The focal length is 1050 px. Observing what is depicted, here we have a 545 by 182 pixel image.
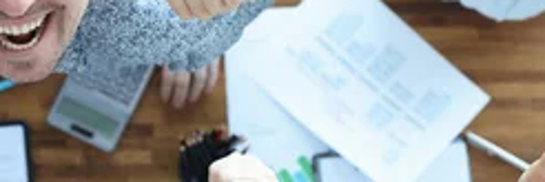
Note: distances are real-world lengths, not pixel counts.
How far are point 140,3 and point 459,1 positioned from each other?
1.75 feet

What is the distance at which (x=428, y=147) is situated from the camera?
1569mm

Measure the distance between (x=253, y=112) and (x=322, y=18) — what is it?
18cm

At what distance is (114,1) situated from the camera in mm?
1343

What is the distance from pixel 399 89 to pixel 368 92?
46 mm

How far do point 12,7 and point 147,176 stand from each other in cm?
44

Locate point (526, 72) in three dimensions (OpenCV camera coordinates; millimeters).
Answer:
(378, -29, 1620)

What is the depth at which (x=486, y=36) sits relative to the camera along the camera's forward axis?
5.33 ft

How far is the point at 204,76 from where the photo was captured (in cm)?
150

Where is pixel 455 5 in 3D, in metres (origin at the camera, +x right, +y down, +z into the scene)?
(0.28, -0.13, 1.62)

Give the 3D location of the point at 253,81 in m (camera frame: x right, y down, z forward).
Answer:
(-0.03, -0.01, 1.55)

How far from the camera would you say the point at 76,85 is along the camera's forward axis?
4.87 ft

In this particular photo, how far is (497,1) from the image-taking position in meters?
1.60

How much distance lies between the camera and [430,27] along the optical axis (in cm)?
161

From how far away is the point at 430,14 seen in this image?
5.30 ft

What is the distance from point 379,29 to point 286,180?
0.27 metres

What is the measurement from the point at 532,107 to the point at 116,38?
64cm

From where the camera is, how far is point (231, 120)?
1540 mm
